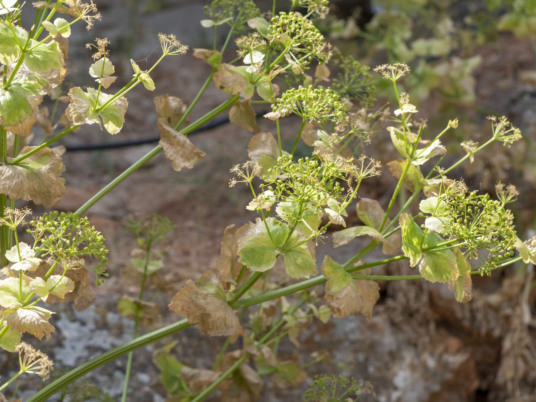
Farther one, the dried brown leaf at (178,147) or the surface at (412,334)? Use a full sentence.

Between the dried brown leaf at (178,147) and the surface at (412,334), the one lying at greater depth is the surface at (412,334).

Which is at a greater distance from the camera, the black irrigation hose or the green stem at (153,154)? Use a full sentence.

Seen from the camera, of the black irrigation hose and the green stem at (153,154) the further one is the black irrigation hose.

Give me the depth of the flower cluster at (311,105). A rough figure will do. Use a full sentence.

Measured from the camera, the flower cluster at (311,105) is 89 cm away.

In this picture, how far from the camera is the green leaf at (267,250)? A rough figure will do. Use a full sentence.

The green leaf at (267,250) appears at a camera distance of 87 cm.

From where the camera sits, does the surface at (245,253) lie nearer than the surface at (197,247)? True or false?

True

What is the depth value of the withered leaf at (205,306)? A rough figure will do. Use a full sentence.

The camera sees the withered leaf at (205,306) at a depth of 90 cm.

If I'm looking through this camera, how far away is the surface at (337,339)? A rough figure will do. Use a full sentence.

Looking through the camera, the surface at (337,339) is about 161 cm away.

